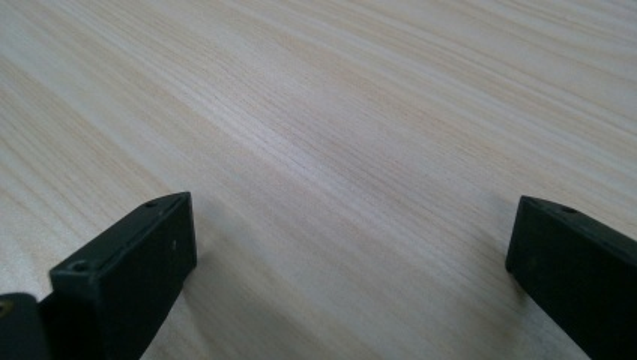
Q: What's the range from the camera to point (105, 120) in millimeters?
A: 120mm.
Q: What depth does the camera see point (169, 330) at in millimeters?
A: 88mm.
Q: how far apart point (105, 120) and point (546, 341)
[millimeters]
A: 158mm.
Q: Which of these is closer to the viewer: point (546, 341) or point (271, 53)?
A: Point (546, 341).
Q: camera to point (289, 174) distance pls
[millimeters]
A: 110mm.
Q: Verify: point (307, 261) has smaller depth from the camera than point (107, 105). Answer yes or no.
A: Yes.
Q: Give the 3D distance separating point (107, 105) and point (307, 261). [millimeters]
A: 97mm.
Q: What's the straight distance from point (169, 330) over to point (289, 174) in millimeters?
A: 57mm.
